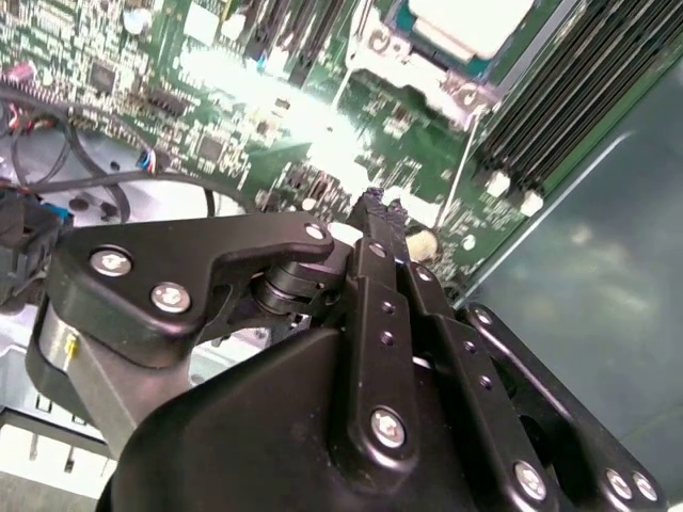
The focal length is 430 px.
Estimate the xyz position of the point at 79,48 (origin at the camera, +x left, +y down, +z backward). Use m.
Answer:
(0.121, -0.096, -0.195)

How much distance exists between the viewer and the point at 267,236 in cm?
10.2

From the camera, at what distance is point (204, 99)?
204 mm

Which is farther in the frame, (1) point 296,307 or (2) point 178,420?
(1) point 296,307

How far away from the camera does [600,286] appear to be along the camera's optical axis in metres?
0.212

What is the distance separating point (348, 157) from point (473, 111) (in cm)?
6.3

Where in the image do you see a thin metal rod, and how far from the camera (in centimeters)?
[462, 161], 20.8 centimeters

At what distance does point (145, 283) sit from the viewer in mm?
70

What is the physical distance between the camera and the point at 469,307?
12.3 centimetres

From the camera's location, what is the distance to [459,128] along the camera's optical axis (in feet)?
0.662

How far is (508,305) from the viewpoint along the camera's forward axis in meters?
0.225

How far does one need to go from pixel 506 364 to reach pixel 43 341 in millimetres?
101

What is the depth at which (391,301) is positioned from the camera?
9.7 centimetres

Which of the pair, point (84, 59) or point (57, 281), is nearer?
point (57, 281)

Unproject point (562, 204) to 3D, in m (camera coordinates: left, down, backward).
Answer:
(-0.110, -0.024, -0.208)

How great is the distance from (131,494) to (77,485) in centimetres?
59.8

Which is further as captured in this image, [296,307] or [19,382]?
[19,382]

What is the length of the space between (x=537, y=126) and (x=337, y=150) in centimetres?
9.5
